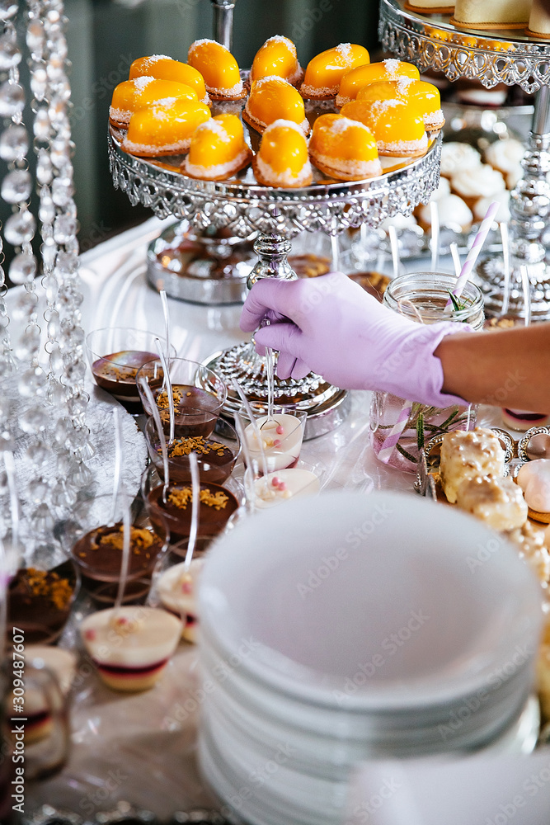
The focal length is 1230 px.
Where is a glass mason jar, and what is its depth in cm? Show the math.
Pixel: (423, 416)
Edges: (405, 470), (439, 274)
Apparent size = √((439 − 405)² + (470 − 274)²) = 199 px
Real size ≈ 16.6 cm
Depth = focal length × real size ÷ apparent size = 1230 × 16.6 ÷ 199 = 102.6 cm
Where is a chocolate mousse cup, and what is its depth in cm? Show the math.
Pixel: (183, 508)
Edges: (143, 497), (227, 520)
Apparent size = √((227 − 143)² + (520 − 497)²) = 87 px
Real size ≈ 6.3 cm
Depth = focal length × real size ÷ apparent size = 1230 × 6.3 ÷ 87 = 89.1 cm
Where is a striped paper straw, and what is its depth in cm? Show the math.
Pixel: (474, 252)
Edges: (448, 308), (497, 200)
Apparent size = √((497 − 448)² + (308 − 200)²) = 119 px
Real size ≈ 9.8 cm
Depth = focal length × real size ÷ apparent size = 1230 × 9.8 ÷ 119 = 101.3 cm
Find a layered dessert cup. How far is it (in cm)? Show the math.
Pixel: (130, 645)
Edges: (86, 648), (178, 642)
Apparent size = √((178 − 86)² + (648 − 642)²) = 92 px
Real size ≈ 6.0 cm
Depth = focal length × real size ÷ apparent size = 1230 × 6.0 ÷ 92 = 80.2 cm
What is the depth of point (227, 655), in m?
0.684
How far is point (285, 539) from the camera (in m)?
0.758
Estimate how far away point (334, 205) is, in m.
0.952
